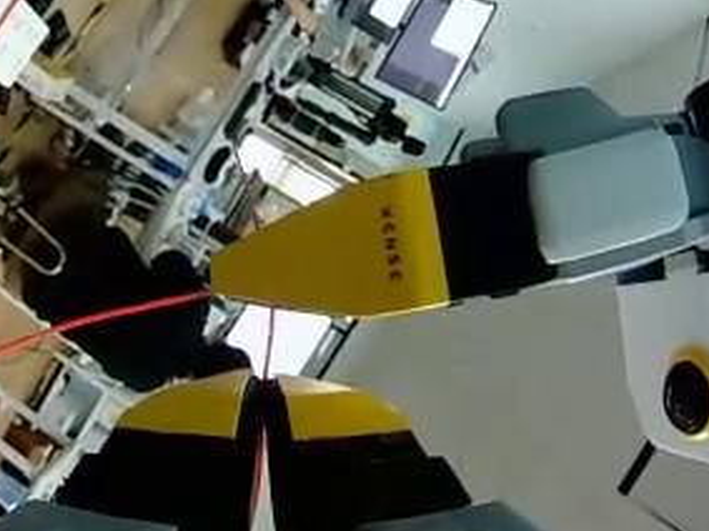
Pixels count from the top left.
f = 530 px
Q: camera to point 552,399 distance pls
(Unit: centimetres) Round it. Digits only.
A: 247
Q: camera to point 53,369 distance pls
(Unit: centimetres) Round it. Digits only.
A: 407
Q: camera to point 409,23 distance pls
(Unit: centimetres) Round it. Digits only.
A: 229
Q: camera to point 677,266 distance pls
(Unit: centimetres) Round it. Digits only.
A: 13
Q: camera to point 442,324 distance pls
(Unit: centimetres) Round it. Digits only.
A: 437
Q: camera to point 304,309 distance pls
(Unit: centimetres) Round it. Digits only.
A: 10
